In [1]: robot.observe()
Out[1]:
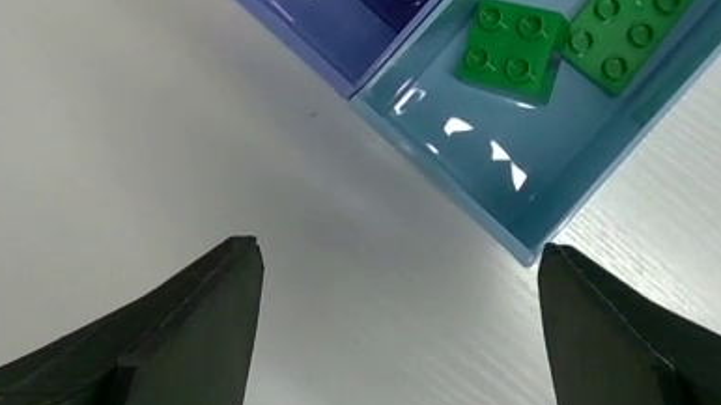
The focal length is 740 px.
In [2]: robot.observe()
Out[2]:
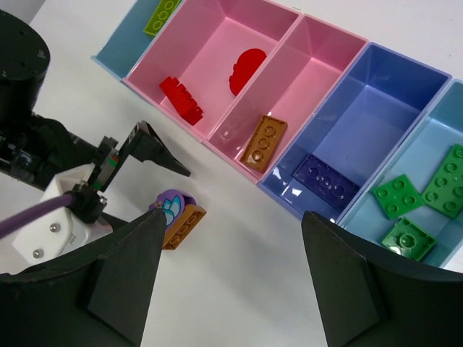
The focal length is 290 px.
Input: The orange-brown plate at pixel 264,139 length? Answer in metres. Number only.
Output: 0.064
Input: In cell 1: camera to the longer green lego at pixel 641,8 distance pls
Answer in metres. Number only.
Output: 0.277
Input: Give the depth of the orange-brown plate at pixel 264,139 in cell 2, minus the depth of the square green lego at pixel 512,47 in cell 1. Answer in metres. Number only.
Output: 0.065
